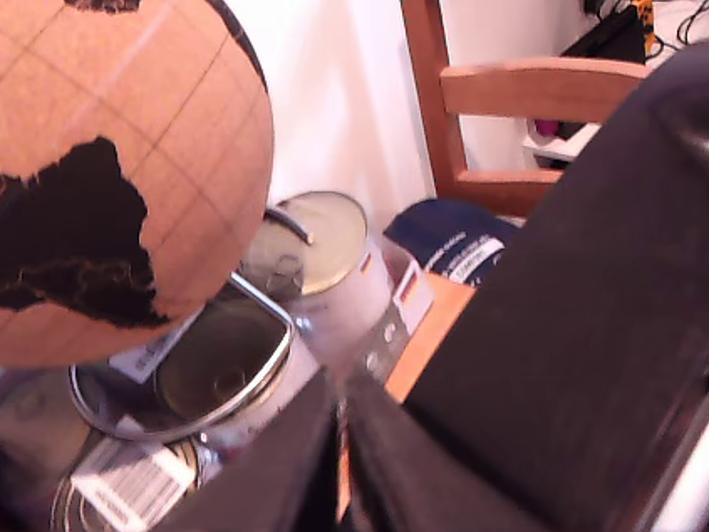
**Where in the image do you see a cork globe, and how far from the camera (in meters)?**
(20, 133), 0.293 m

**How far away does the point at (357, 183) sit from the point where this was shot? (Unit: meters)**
About 0.876 m.

